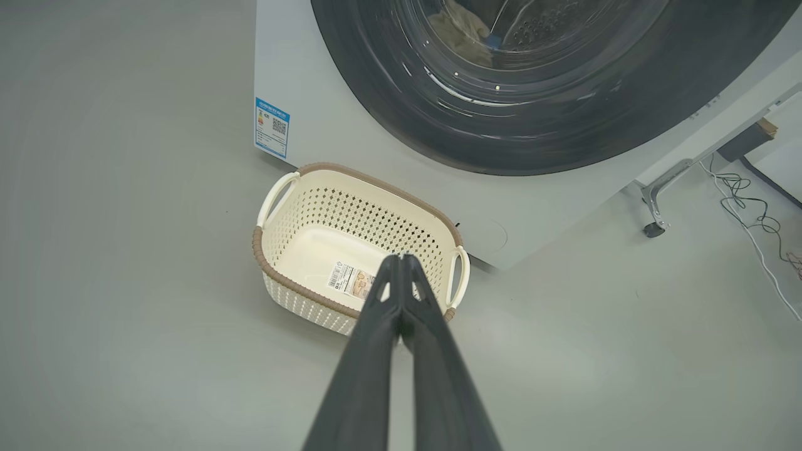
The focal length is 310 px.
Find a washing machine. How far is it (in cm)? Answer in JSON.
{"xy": [508, 104], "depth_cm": 40.1}
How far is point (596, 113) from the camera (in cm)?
35.3
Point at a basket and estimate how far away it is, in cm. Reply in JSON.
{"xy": [343, 220], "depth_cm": 56.9}
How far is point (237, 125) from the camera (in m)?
0.666
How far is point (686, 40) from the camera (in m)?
0.286
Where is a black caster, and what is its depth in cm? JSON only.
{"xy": [653, 230], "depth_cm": 104.5}
